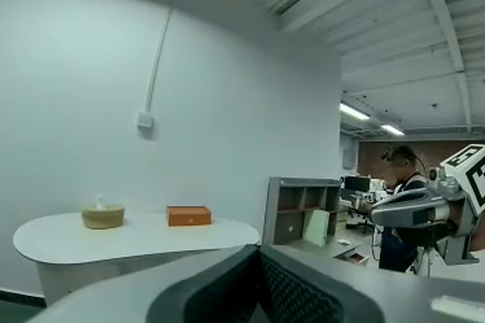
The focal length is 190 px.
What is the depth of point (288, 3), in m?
1.51
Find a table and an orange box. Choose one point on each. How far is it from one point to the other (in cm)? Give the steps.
Table: pixel (135, 236), depth ≈ 78.9 cm
Orange box: pixel (188, 214), depth ≈ 104.2 cm
Difference in the image plane ≈ 19.0 cm
Depth difference = 104.2 - 78.9 = 25.3 cm
Total distance = sqrt(difference in the image plane^2 + depth difference^2) = sqrt(19.0^2 + 25.3^2) = 31.6 cm
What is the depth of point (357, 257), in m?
1.58
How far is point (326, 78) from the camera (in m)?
2.02
